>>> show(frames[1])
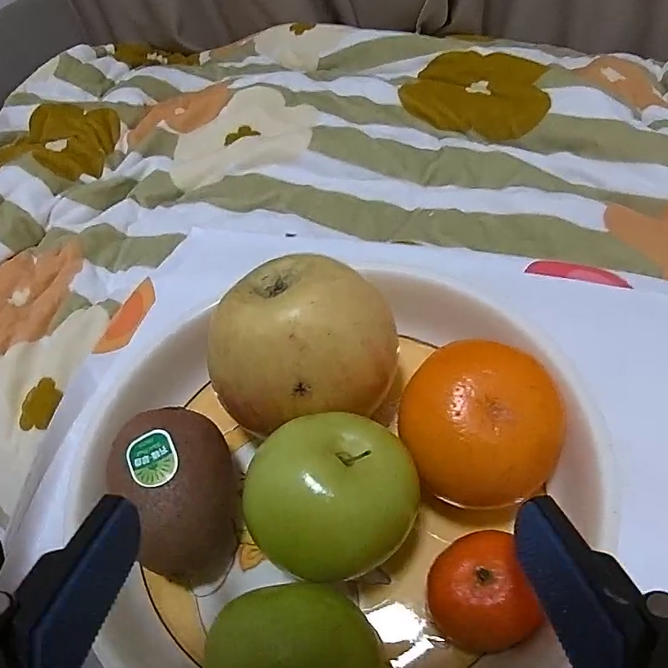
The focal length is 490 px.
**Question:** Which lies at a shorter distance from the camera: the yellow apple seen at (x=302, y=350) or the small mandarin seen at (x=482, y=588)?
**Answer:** small mandarin

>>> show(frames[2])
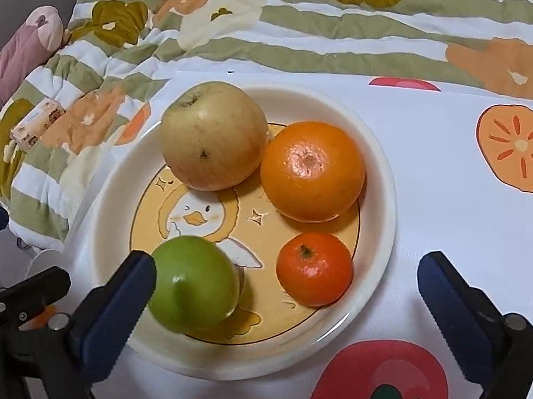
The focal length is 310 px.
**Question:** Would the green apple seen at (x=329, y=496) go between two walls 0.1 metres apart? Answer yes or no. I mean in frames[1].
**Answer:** Yes.

